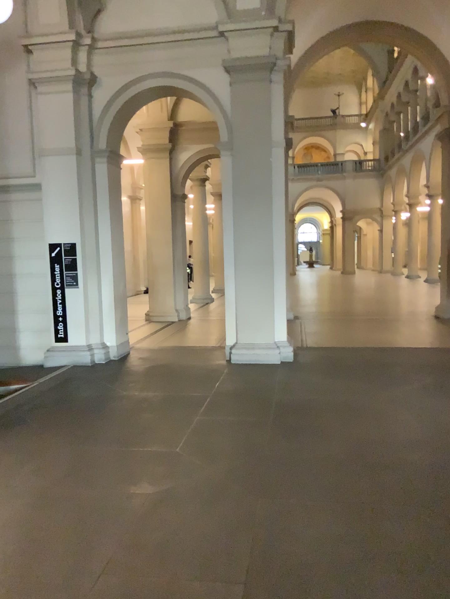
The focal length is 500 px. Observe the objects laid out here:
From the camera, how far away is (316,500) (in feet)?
10.2

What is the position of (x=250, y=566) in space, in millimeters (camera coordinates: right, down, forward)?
(134, 1373, 2486)

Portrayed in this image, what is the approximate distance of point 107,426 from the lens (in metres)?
4.57

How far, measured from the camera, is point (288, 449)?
154 inches

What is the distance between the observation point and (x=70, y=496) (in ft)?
10.6

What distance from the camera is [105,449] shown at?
4.02 metres

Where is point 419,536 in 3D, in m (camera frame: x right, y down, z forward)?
(1.07, 1.33, 2.71)

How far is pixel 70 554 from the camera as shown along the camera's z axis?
2609 millimetres

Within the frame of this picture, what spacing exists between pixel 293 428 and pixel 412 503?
144 cm

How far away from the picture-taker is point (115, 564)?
253cm

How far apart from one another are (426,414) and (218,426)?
1.94 metres

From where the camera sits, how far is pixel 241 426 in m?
4.48

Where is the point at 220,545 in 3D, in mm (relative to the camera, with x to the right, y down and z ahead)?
(-20, 1357, 2662)

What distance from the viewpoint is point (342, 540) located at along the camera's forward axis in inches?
106
